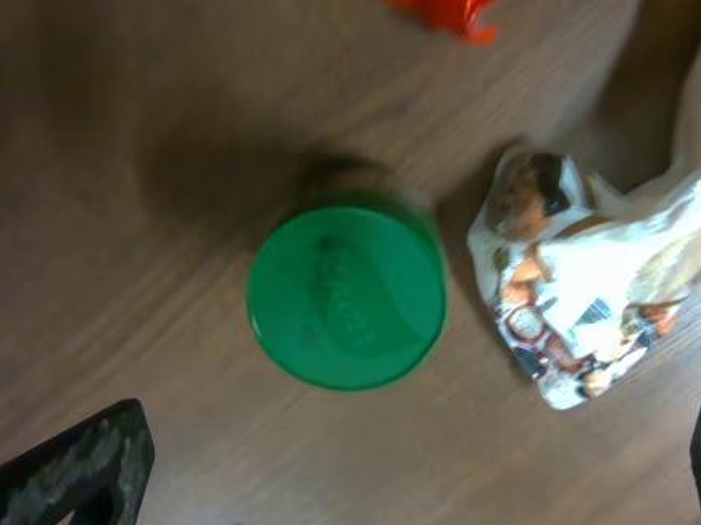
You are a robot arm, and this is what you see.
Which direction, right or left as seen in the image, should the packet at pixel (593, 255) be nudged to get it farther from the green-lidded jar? right
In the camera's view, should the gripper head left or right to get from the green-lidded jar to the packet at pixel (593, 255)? right
